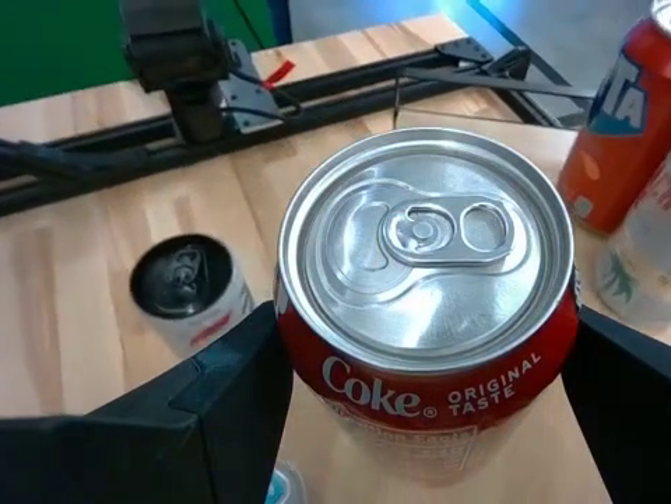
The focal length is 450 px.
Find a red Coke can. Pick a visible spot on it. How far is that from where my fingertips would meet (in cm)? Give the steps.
Where the fingertips would meet: pixel (438, 324), depth: about 10.9 cm
Red Coke can: pixel (425, 308), depth: about 8.0 cm
Forward = object depth - fingertip depth = 8.0 - 10.9 = -2.9 cm
Right of the fingertips: about -0.5 cm
Down from the fingertips: about -0.8 cm
Straight-line distance = sqrt(forward^2 + right^2 + down^2) = sqrt((-2.9)^2 + (-0.5)^2 + (-0.8)^2) = 3.0 cm
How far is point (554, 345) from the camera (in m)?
0.083
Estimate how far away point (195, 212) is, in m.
0.468
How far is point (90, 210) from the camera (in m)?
0.463
